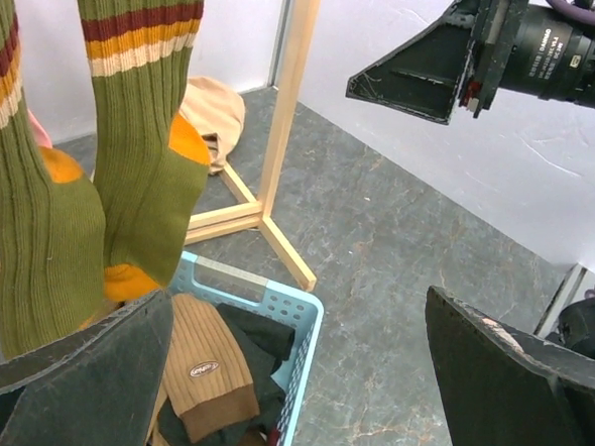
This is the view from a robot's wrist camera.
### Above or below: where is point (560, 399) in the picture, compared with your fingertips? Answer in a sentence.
Point (560, 399) appears below the fingertips in the picture.

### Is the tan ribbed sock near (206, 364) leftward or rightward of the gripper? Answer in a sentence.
With the gripper as reference, the tan ribbed sock near (206, 364) sits to the left.

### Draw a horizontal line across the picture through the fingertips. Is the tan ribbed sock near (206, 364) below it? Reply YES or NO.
YES.

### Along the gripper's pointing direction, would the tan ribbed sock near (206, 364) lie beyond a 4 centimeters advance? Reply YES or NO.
YES

